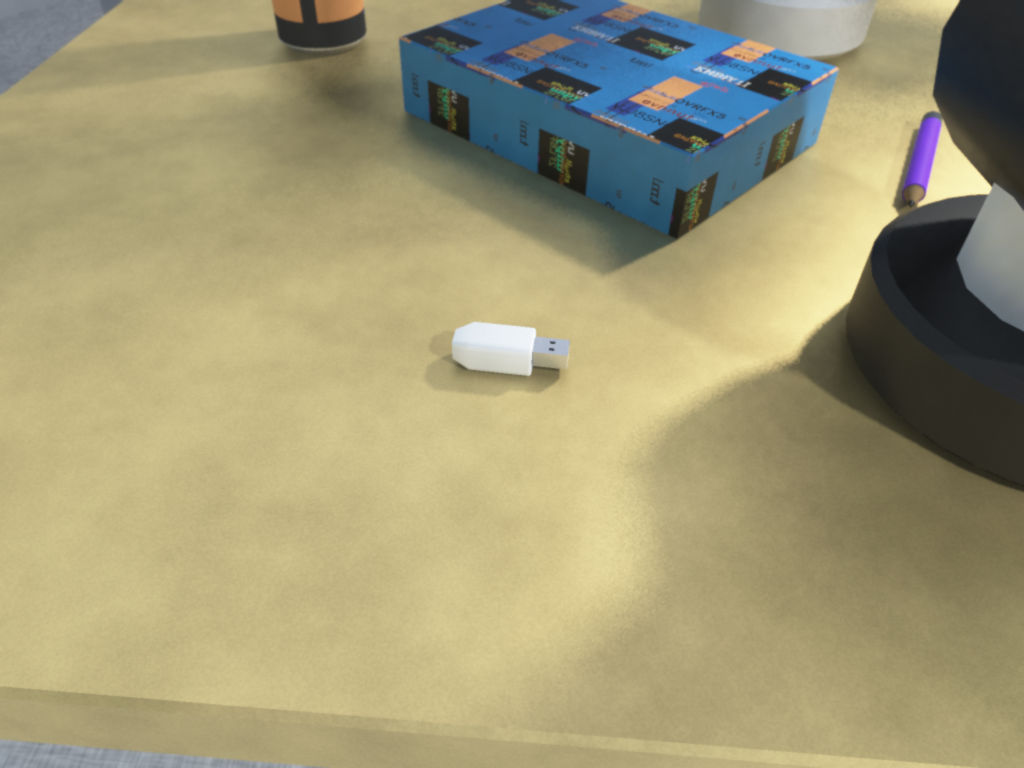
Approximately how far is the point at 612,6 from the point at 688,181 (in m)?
0.168

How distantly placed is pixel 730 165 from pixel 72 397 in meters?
0.266

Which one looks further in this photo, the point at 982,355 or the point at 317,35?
the point at 317,35

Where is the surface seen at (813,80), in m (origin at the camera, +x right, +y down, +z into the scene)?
(0.137, -0.138, 0.356)

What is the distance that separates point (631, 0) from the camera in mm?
547

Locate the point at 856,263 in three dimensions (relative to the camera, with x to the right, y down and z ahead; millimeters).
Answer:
(140, -49, 319)

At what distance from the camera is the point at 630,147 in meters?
0.321

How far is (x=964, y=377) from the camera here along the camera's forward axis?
0.226 m

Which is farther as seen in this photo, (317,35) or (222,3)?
(222,3)

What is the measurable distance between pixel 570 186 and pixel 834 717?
0.245 m

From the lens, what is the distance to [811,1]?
0.449m

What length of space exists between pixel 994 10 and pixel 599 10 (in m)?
0.234

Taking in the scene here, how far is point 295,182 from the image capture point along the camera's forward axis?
35.8 centimetres

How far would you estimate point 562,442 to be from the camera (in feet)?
0.805

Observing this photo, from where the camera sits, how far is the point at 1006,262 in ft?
0.763

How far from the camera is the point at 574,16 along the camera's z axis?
411 millimetres

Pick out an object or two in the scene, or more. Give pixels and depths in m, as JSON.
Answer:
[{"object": "box", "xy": [618, 102], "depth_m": 0.336}]

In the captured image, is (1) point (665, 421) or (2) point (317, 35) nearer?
(1) point (665, 421)
